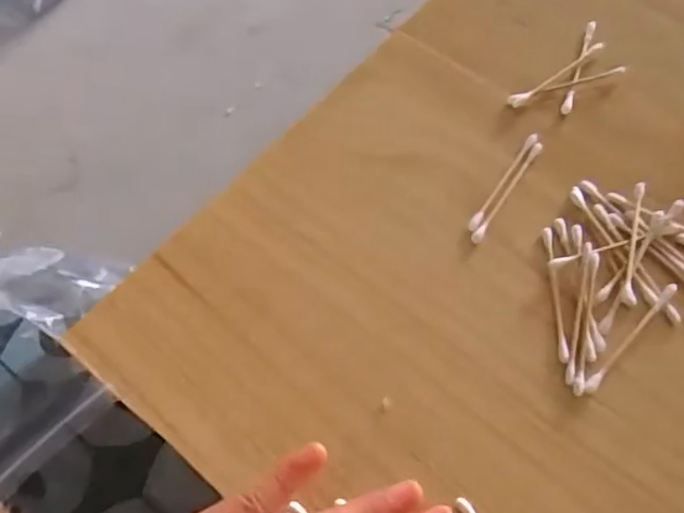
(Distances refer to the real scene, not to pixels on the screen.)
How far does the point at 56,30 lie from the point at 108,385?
1027mm

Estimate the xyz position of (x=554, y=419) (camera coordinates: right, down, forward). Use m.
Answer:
(0.094, 0.072, 0.298)

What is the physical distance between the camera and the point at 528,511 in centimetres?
27.9

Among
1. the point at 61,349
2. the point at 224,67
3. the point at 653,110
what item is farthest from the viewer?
the point at 224,67

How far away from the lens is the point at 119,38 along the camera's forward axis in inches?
45.69

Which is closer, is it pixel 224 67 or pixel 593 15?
pixel 593 15

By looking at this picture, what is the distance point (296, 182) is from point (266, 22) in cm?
88.2

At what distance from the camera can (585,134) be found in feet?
1.225

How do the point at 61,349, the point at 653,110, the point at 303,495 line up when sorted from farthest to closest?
the point at 653,110, the point at 61,349, the point at 303,495

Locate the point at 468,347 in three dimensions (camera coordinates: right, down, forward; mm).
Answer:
(58, 42, 315)

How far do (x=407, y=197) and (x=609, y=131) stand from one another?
0.119m

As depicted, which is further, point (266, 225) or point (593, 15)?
point (593, 15)

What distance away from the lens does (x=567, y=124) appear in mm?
376

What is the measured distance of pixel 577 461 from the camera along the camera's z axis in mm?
289

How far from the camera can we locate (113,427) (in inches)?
12.12

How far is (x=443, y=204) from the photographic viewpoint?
35.2 cm

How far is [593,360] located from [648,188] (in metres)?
0.102

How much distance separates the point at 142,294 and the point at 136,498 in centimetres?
9.7

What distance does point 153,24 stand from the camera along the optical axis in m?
1.158

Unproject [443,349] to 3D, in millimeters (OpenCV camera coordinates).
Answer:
(47, 43, 316)

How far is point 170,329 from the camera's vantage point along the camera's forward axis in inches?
13.08

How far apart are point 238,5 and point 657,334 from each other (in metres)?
1.026

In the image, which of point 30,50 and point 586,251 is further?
point 30,50
